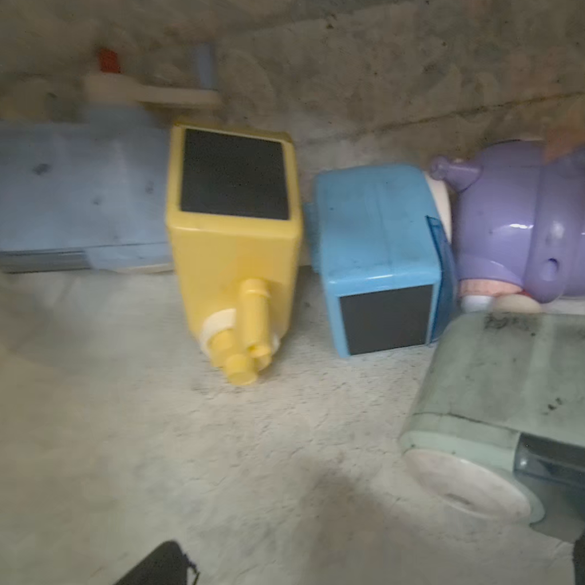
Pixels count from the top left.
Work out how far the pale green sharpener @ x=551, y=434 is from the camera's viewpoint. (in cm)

11.4

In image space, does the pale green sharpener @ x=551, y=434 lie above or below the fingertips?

above

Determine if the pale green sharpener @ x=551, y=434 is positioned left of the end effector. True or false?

false

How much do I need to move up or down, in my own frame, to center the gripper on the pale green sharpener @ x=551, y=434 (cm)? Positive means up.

1.2

